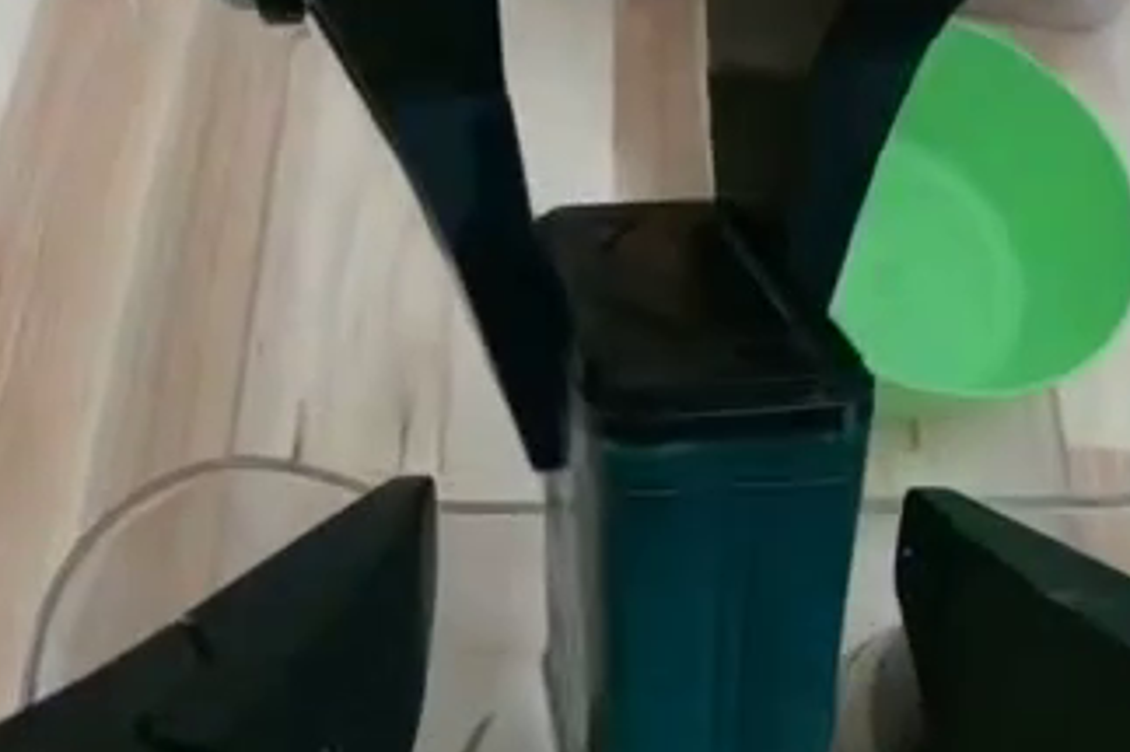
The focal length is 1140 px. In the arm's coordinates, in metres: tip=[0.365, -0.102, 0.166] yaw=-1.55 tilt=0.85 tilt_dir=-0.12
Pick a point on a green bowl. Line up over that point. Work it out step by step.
Green bowl: at (991, 278)
Spot straight below the gripper: (646, 573)
Error right in the image ≈ 0.143 m
Error up in the image ≈ 0.140 m
Image right, in the arm's axes = (cos(yaw), sin(yaw)) = (cos(-1.55), sin(-1.55)) = (0.021, -1.000)
Image up, in the arm's axes = (-sin(yaw), cos(yaw)) = (1.000, 0.021)
Move = error right × image right + error up × image up = 0.143 × (0.021, -1.000) + 0.140 × (1.000, 0.021) = (0.143, -0.140) m
New position = tip + move = (0.365, -0.102) + (0.143, -0.140) = (0.508, -0.242) m
Distance to move = √(0.143² + (-0.140)²) = 0.200 m
Lined up before moving (within 0.02 m)? 0.200 ≥ 0.02, so no
